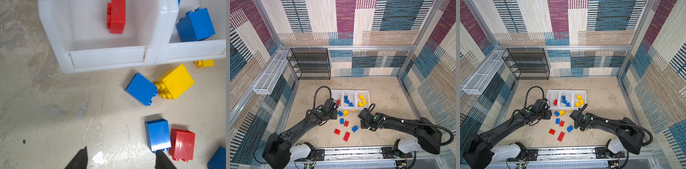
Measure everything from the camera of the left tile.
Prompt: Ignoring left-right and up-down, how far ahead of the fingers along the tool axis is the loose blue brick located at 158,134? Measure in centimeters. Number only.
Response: 7.2

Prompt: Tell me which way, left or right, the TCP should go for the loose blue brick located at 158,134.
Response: right

